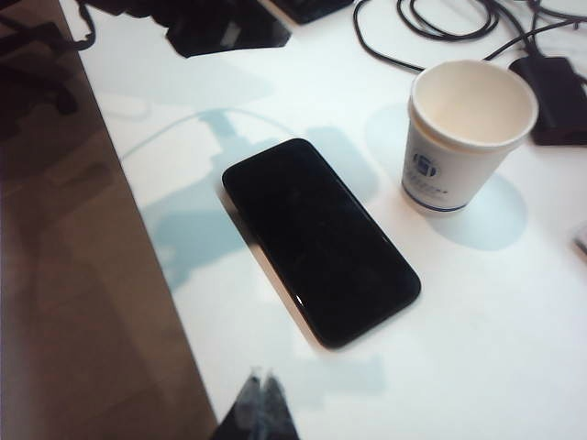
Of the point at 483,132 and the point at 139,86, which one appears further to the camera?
the point at 139,86

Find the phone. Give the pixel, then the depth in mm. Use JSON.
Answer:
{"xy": [319, 238], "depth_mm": 300}

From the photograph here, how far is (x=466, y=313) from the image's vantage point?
0.912ft

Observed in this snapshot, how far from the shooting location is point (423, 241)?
308 mm

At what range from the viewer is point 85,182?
129.6cm

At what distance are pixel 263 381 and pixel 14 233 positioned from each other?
1244 millimetres

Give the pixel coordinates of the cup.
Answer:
(463, 133)

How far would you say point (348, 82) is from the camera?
403 millimetres

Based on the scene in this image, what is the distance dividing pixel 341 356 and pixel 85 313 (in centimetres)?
100.5

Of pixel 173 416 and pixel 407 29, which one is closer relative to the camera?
pixel 407 29

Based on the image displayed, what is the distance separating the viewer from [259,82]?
40.6 cm

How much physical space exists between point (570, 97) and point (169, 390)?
0.95m

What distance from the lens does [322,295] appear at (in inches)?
10.98

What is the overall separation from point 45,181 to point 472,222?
1.36 metres

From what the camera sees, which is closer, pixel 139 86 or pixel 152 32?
pixel 139 86

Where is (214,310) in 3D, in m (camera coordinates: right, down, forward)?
(-0.058, 0.063, 0.285)

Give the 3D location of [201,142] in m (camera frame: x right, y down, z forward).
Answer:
(-0.086, -0.067, 0.367)

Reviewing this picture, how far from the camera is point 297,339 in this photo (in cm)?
27.2

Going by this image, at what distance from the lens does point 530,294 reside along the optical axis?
283 millimetres
